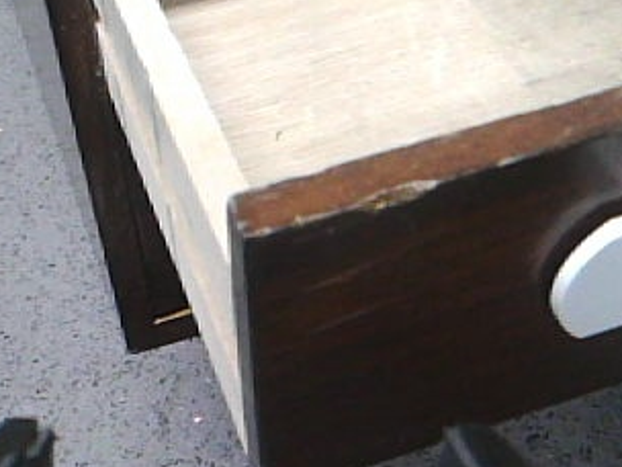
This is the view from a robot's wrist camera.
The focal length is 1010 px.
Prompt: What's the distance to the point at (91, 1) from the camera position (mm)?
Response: 273 millimetres

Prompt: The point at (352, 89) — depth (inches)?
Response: 11.1 inches

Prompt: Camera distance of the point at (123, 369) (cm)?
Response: 36.6 centimetres

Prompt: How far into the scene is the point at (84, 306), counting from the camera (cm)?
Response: 38.9 centimetres

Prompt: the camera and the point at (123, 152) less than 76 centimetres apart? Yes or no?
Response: yes

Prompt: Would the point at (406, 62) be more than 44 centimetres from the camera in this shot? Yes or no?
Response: no

